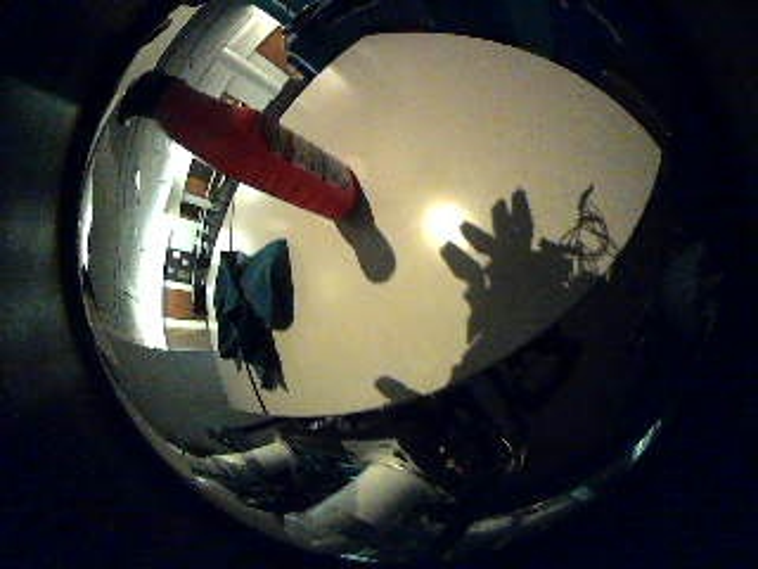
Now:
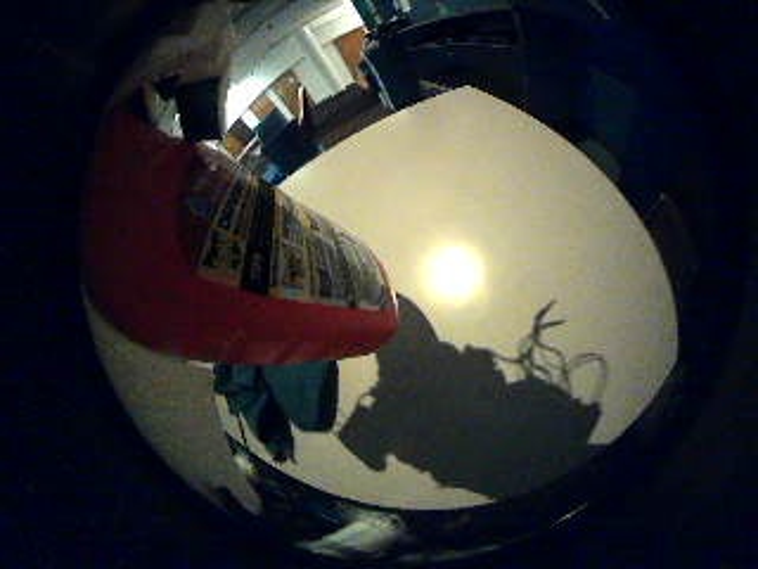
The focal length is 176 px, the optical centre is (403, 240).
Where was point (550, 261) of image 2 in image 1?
[414, 99]
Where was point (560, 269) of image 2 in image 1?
[423, 99]
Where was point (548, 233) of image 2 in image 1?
[412, 87]
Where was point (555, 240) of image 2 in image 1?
[418, 87]
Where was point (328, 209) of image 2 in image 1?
hidden
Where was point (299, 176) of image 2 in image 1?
hidden
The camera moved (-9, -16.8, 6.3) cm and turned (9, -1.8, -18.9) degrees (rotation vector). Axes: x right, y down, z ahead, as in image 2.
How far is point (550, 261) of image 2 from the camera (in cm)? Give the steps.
Same point in image 1: (414, 99)
Lens distortion: too large to triangulate
Estimated depth ~ 16.4 cm
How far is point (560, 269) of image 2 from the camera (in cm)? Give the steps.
Same point in image 1: (423, 99)
Lens distortion: too large to triangulate
Estimated depth ~ 15.6 cm
